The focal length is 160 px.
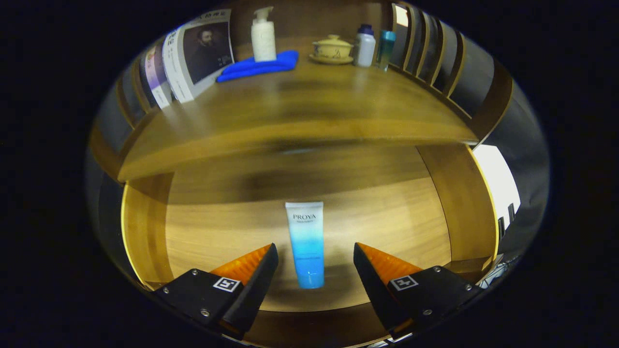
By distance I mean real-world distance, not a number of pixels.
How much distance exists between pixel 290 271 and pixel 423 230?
0.205 metres

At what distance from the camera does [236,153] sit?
0.109 meters

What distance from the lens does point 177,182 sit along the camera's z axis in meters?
0.214

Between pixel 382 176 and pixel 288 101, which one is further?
pixel 382 176

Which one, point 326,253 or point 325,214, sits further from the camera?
point 325,214

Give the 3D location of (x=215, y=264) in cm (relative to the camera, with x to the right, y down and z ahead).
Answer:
(-13.6, 13.4, 15.8)

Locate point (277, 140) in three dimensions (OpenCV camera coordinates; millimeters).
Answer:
(-27, -33, 112)

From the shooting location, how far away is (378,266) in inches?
3.62

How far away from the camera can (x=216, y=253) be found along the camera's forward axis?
167 mm

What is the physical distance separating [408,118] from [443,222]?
21.0 centimetres

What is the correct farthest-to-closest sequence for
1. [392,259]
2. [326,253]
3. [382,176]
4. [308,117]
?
[382,176] → [326,253] → [308,117] → [392,259]

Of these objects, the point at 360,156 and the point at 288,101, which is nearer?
the point at 288,101

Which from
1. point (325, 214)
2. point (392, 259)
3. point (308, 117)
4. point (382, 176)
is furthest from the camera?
point (382, 176)

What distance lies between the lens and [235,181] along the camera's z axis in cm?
22.2

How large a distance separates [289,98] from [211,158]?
102 mm

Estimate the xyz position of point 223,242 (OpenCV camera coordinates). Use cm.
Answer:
(-12.4, 9.8, 17.6)

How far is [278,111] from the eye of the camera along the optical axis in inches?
5.14

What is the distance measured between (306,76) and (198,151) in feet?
0.590

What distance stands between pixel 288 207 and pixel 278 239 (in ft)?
0.166

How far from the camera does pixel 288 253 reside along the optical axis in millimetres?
177

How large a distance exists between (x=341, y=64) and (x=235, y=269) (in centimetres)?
36.8

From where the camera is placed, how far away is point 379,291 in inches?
2.72

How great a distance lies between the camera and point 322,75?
0.183m
